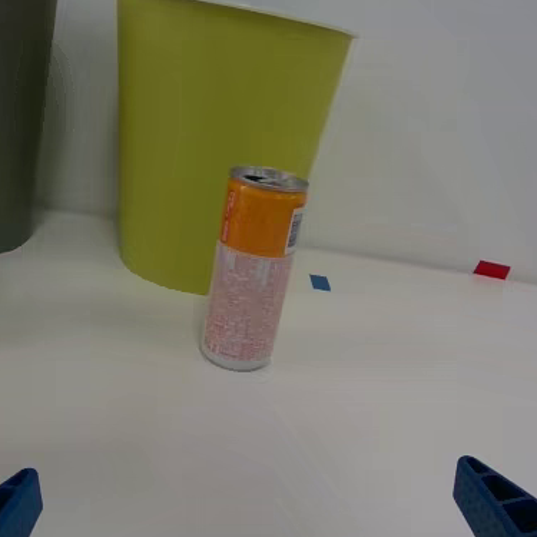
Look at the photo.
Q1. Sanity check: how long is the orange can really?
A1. 0.139 m

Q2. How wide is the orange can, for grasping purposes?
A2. 0.051 m

